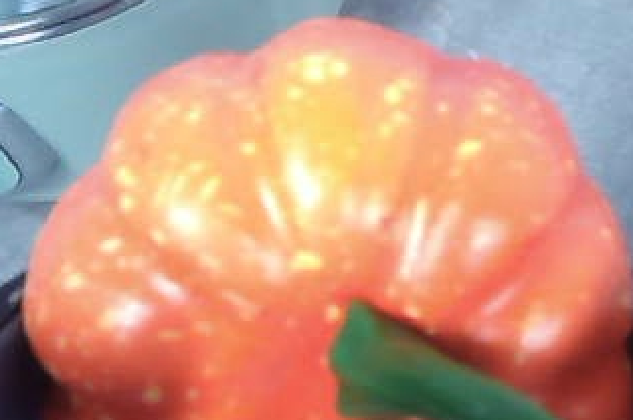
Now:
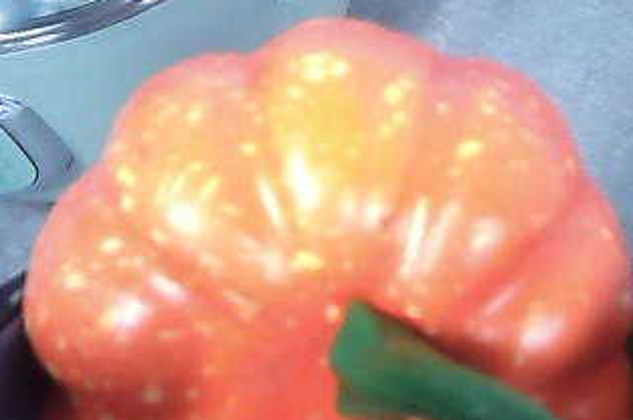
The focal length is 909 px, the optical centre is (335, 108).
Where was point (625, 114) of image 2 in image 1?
[631, 108]
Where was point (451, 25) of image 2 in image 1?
[451, 16]
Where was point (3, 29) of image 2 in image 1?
out of view
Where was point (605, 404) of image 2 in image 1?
on the gripper
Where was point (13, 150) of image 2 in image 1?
out of view
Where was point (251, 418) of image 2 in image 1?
on the gripper
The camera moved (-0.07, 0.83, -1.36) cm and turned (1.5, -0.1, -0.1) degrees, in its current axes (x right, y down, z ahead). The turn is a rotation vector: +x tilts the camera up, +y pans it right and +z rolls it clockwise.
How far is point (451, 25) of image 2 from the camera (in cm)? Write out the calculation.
Same point in image 1: (451, 16)
Lens distortion: small
Without the rotation = (451, 16) rotated by (-1.5, 0.1, 0.1) degrees = (452, 40)
Shift in y = 40 − 25 = 15 px
Pixels from centre = 40 − 108 = -68 px
Depth = (focal length × move down − pixels from centre × move ahead) ÷ shift = (909 × 0.83 − (-68) × (-1.36)) ÷ 15 = (754.47 − 92.48) ÷ 15 = 661.99 ÷ 15 = 44.1 cm
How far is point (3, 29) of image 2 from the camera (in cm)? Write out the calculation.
Same point in image 1: out of view, so can't triangulate
Depth ≈ 28.5 cm
